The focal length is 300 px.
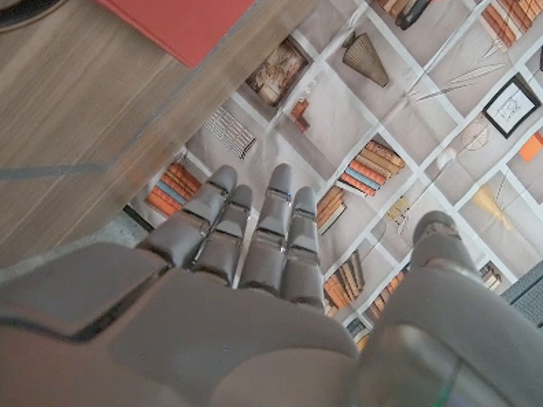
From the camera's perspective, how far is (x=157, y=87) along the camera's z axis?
0.446 m

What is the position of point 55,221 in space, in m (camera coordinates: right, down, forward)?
(-0.351, 0.029, 0.537)

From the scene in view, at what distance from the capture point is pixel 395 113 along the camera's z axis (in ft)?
2.401

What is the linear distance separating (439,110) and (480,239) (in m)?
0.339

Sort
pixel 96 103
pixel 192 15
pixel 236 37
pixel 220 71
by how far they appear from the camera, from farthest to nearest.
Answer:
pixel 220 71, pixel 236 37, pixel 96 103, pixel 192 15

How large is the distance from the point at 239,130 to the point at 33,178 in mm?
453

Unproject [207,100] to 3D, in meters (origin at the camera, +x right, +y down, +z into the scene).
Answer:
(-0.127, -0.194, 0.651)

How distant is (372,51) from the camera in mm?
713

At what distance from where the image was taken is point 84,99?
34.7 cm

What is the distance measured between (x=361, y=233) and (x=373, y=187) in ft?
0.392

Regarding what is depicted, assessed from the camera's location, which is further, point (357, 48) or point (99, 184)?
point (357, 48)

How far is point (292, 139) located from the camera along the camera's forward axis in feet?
2.510

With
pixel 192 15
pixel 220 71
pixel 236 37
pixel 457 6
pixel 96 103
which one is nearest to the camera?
pixel 192 15

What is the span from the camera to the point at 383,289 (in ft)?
2.692

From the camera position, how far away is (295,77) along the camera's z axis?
73.8 cm

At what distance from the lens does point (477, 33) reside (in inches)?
26.89

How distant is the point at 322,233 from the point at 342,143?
0.734 ft

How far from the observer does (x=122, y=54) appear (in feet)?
1.108

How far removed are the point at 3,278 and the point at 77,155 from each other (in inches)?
10.12

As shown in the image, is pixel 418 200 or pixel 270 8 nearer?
pixel 270 8

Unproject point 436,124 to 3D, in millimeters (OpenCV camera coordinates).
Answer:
(411, -181, 727)

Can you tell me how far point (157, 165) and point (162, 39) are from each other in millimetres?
465

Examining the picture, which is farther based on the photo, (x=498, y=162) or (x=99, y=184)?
(x=498, y=162)
